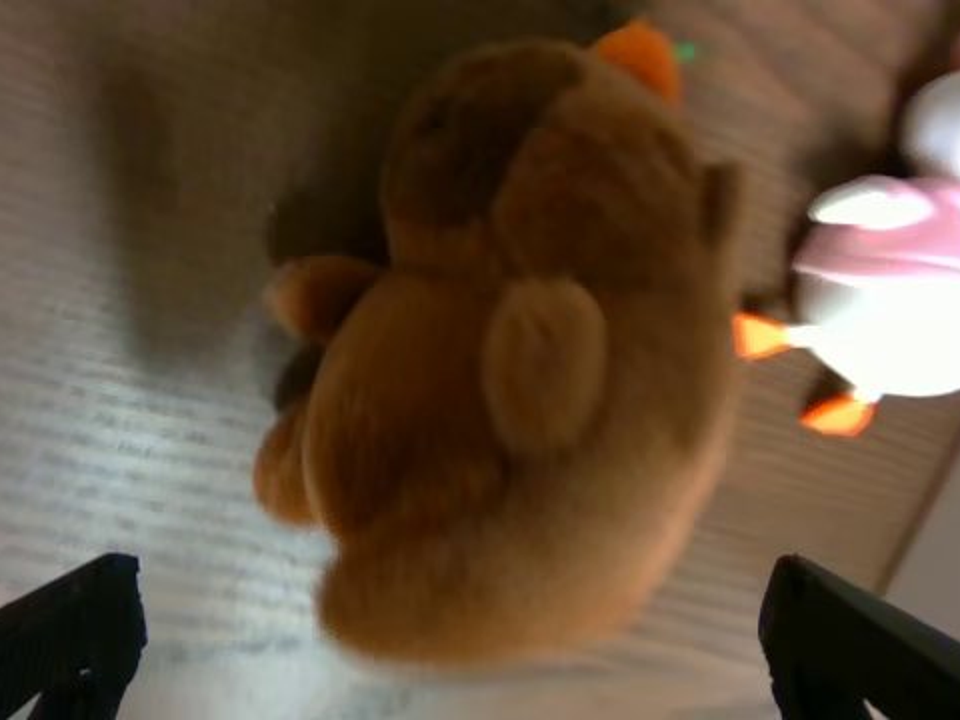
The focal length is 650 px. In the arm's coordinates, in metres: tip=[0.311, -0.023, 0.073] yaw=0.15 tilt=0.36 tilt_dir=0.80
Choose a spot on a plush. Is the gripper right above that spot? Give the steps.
Plush: at (499, 447)
Going straight down, the gripper lands at: (433, 583)
Gap right in the picture ≈ 0.010 m
Gap up in the picture ≈ 0.021 m
Picture right, in the arm's axes = (cos(yaw), sin(yaw)) = (cos(0.15), sin(0.15)) = (0.989, 0.149)
Picture up, in the arm's axes = (-sin(yaw), cos(yaw)) = (-0.149, 0.989)
Move = gap right × picture right + gap up × picture up = 0.010 × (0.989, 0.149) + 0.021 × (-0.149, 0.989) = (0.007, 0.022) m
New position = tip + move = (0.311, -0.023) + (0.007, 0.022) = (0.318, -0.001) m
Distance to move = √(0.007² + 0.022²) = 0.023 m
Lined up (within 0.02 m)? 0.023 ≥ 0.02, so no
